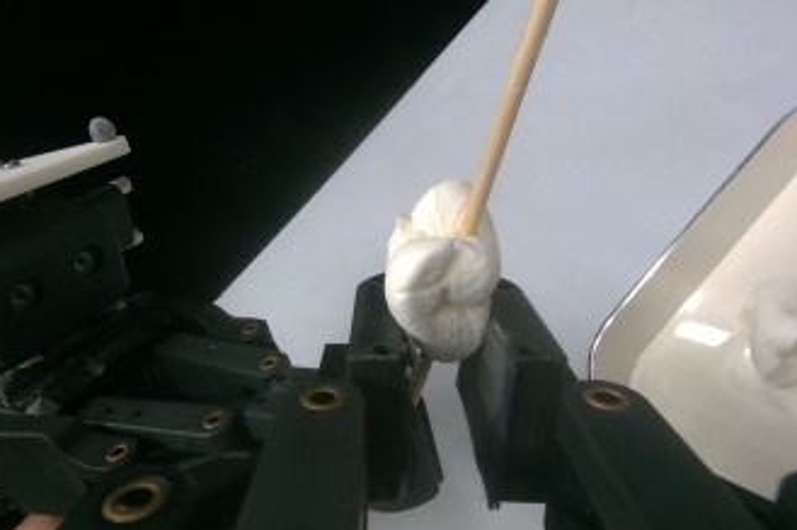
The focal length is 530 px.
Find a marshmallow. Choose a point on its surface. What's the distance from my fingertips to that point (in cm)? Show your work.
Where the fingertips would meet: pixel (423, 320), depth ≈ 11.2 cm
Marshmallow: pixel (783, 303), depth ≈ 15.1 cm
Forward = object depth − fingertip depth = 15.1 − 11.2 = 3.9 cm
Right of the fingertips ≈ 10.7 cm
Down from the fingertips ≈ -0.3 cm
Total distance = √(forward² + right² + down²) = √(3.9² + 10.7² + (-0.3)²) = 11.4 cm
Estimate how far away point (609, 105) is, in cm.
28.3
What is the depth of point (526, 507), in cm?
18.3
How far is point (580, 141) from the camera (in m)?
0.28
